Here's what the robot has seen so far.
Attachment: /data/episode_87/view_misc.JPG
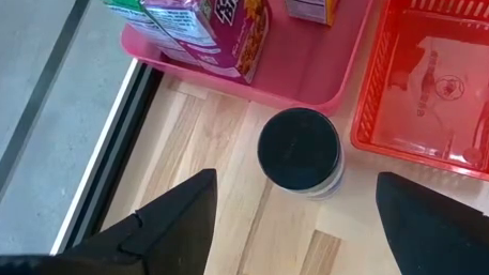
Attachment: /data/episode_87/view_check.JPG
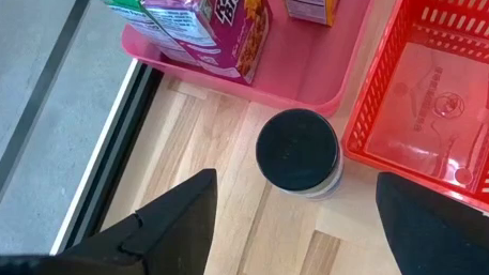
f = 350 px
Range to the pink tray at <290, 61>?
Approx. 31.6 centimeters.
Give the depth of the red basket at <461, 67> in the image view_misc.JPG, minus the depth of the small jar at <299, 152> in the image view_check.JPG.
9.7 centimeters.
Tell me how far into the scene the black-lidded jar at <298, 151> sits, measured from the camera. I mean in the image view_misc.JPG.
Approx. 18.2 centimeters.
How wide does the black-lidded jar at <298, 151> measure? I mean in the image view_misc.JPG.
Approx. 4.5 centimeters.
